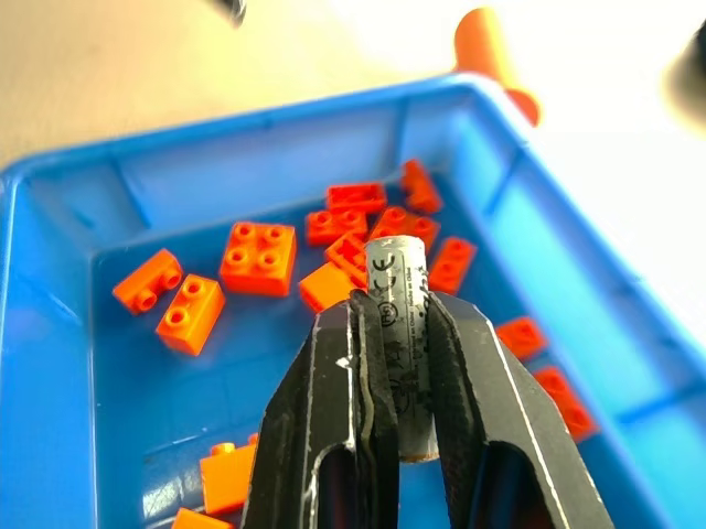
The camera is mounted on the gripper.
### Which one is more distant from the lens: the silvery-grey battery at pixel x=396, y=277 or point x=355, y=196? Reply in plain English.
It's point x=355, y=196.

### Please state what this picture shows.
The picture shows a black gripper holding a worn, silvery-grey battery above a blue plastic bin that contains orange-red toy bricks.

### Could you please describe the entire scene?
A blue plastic bin rests on a pale, brightly lit surface, with orange-red toy bricks scattered inside it. In the foreground, two black gripper jaws hold a scuffed, silvery-grey cylindrical battery with printed markings. An orange cylindrical object lies outside the bin near its far corner.

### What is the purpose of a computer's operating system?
An operating system manages a computer's hardware and allows other programs to run.

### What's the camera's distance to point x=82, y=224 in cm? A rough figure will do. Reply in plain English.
The depth is 21 cm.

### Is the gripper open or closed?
Closed around an object.

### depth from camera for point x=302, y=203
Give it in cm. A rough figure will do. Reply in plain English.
Roughly 24 cm from the viewpoint.

